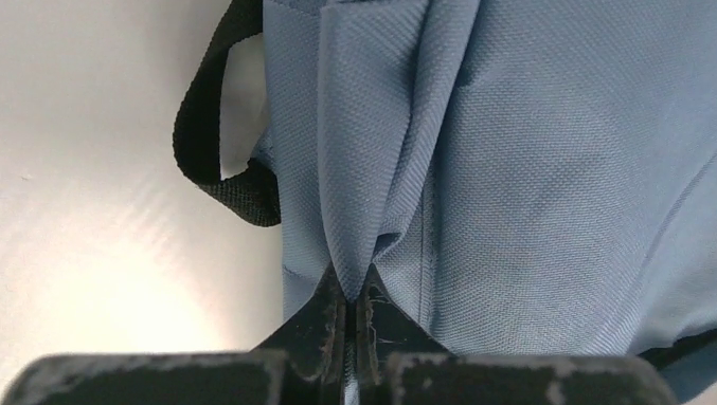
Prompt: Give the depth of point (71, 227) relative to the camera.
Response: Around 142 millimeters.

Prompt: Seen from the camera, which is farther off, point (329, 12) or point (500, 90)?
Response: Point (500, 90).

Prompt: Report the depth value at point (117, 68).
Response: Around 134 millimeters.

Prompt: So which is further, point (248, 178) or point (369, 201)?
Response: Point (248, 178).

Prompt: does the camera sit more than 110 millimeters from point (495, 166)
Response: Yes.

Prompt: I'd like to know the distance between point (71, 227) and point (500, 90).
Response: Around 141 millimeters.

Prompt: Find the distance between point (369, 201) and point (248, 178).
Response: Around 55 millimeters.

